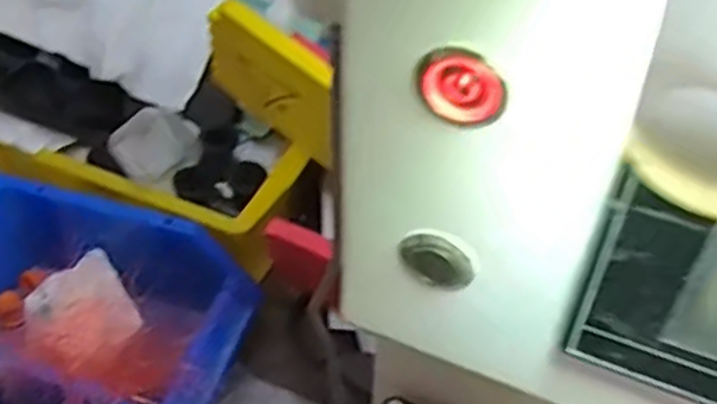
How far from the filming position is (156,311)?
443mm

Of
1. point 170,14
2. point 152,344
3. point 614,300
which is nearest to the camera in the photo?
point 614,300

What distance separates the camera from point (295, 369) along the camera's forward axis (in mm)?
476

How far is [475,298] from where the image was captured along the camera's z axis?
230 mm

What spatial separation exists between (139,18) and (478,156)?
388 mm

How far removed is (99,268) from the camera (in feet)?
1.48

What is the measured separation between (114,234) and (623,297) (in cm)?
33.5

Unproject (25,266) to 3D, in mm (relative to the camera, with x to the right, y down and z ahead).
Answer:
(-212, 41, 484)

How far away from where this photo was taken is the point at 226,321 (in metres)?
0.46

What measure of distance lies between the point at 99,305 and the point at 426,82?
0.31 meters

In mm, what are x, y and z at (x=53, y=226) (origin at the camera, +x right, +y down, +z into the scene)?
(-188, 15, 470)

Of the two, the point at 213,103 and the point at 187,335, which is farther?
the point at 213,103

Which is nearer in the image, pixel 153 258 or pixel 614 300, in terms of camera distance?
pixel 614 300

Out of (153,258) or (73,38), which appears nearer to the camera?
(153,258)

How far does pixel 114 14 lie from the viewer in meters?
0.54

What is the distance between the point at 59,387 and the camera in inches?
14.71

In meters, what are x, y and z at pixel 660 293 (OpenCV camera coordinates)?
(0.068, 0.021, 0.193)

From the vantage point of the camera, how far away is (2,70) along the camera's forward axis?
539 millimetres

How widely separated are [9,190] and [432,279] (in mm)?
336

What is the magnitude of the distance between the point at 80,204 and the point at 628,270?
365 mm

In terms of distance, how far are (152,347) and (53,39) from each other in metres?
0.27

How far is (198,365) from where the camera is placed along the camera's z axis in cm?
43.2

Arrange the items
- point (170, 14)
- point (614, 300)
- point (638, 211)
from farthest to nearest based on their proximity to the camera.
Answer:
point (170, 14), point (614, 300), point (638, 211)
